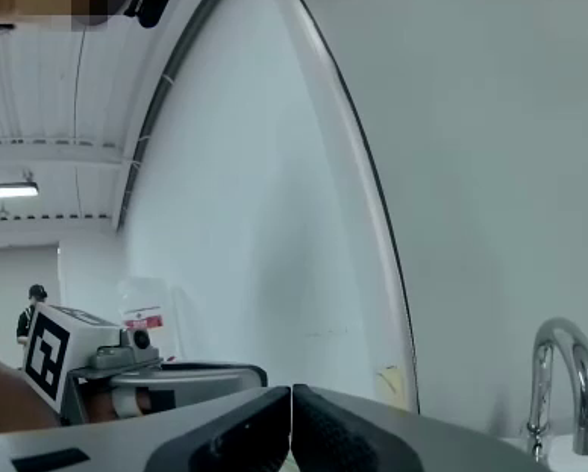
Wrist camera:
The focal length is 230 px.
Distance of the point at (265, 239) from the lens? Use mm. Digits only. 561
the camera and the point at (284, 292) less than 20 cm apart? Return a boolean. False
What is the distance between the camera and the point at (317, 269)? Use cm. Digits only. 44.4
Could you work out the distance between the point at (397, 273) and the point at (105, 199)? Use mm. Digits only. 3738
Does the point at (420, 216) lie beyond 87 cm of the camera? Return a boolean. False
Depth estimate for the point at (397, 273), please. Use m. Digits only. 0.478
